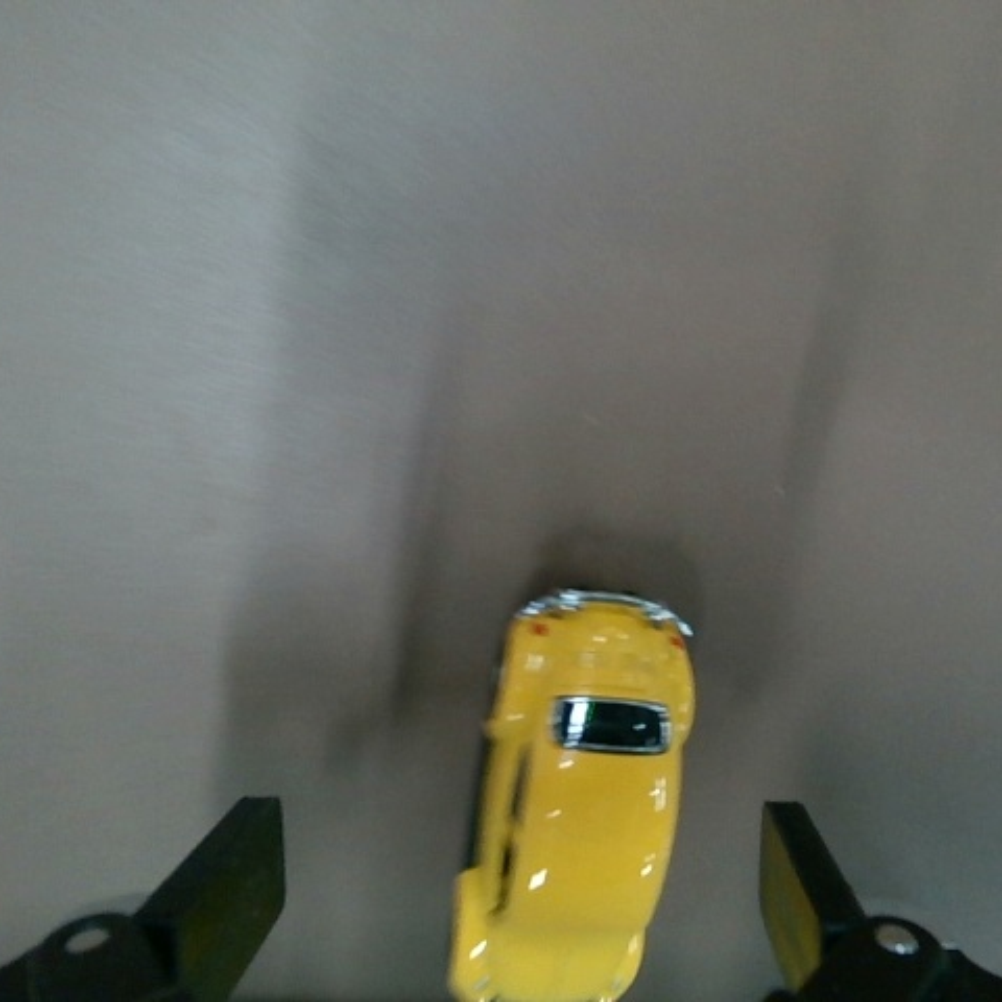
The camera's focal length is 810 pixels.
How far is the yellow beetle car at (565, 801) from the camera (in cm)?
18.2
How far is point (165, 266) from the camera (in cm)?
16.6
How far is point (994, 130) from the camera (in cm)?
19.1
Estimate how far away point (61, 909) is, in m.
0.19
